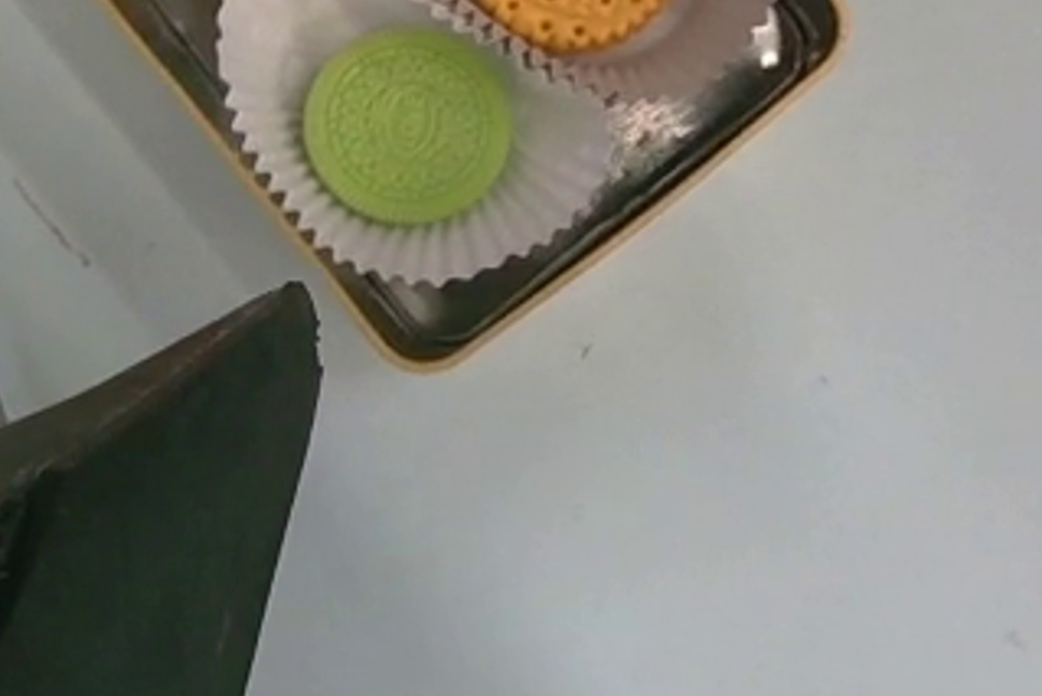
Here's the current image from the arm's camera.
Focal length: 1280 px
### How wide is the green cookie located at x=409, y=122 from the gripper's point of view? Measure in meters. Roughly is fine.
0.04

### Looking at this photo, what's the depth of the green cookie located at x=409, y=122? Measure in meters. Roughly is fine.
0.28

